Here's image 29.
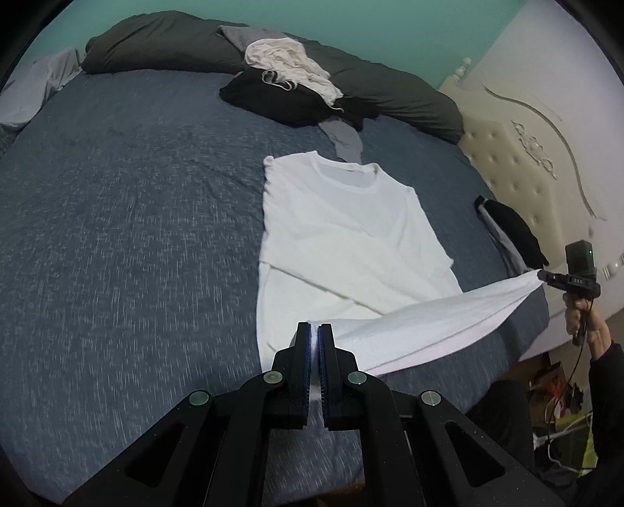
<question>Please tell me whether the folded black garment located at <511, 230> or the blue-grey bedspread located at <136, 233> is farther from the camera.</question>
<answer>folded black garment</answer>
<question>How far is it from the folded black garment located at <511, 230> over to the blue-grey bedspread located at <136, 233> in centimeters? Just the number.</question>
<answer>100.8</answer>
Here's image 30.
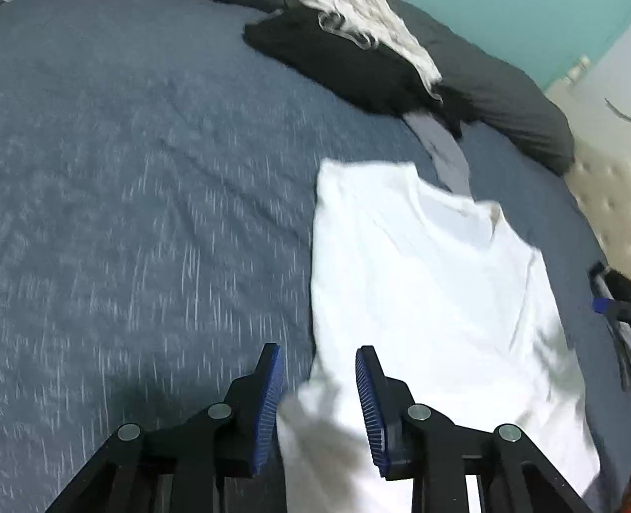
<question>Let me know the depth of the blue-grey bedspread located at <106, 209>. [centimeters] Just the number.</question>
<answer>15.7</answer>
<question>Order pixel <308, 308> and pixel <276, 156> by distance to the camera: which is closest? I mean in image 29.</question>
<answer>pixel <308, 308></answer>
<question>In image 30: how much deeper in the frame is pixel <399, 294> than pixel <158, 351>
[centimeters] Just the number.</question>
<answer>8.8</answer>
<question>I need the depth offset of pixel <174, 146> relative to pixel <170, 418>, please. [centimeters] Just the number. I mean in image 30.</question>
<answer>8.8</answer>
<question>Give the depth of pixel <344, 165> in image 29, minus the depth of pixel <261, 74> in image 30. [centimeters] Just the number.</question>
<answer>17.8</answer>
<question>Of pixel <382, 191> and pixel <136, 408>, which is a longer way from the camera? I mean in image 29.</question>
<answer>pixel <382, 191></answer>
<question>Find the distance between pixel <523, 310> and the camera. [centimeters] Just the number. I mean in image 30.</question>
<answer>30.1</answer>
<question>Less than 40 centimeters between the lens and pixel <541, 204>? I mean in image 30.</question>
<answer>No.</answer>
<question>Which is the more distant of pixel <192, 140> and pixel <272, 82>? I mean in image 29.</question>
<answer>pixel <272, 82></answer>
